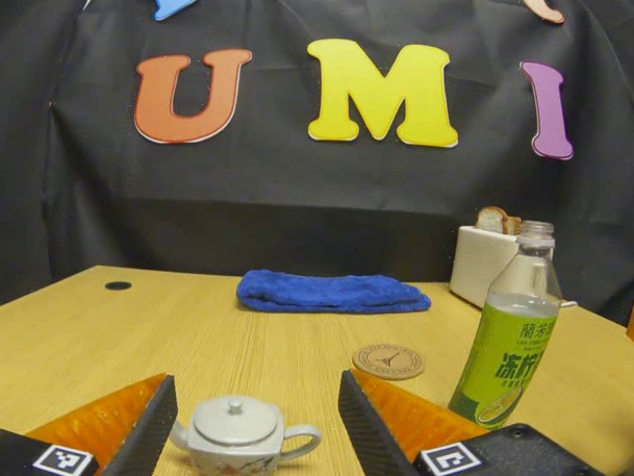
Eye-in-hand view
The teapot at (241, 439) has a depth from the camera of 14.5cm.
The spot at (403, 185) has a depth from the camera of 68.1cm.
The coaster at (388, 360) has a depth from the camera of 36.3cm.
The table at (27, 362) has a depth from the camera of 23.4cm.
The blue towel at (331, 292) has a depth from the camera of 57.1cm.
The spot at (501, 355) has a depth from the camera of 17.1cm.
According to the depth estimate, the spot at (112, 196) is 68.7cm from the camera.
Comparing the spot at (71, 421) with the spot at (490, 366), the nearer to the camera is the spot at (71, 421).
